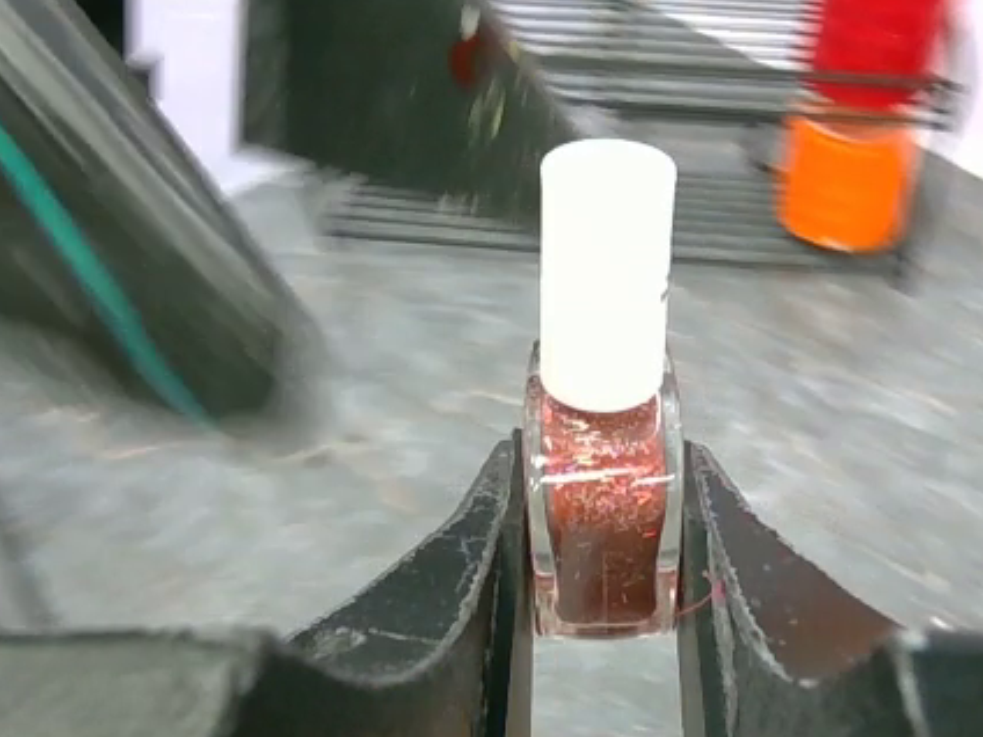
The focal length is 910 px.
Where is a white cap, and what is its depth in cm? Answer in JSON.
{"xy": [606, 186], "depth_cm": 9.9}
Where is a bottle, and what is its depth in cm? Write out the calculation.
Pixel: (606, 441)
Endpoints: (527, 388), (675, 388)
Apparent span = 675 - 527 = 148 px
Physical span ≈ 1.9 cm
Distance from the camera = focal length × physical span / apparent span = 910 × 1.9 / 148 = 11.7 cm
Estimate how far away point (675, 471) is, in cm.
11.4
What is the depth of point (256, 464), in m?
0.546
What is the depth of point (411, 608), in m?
0.088
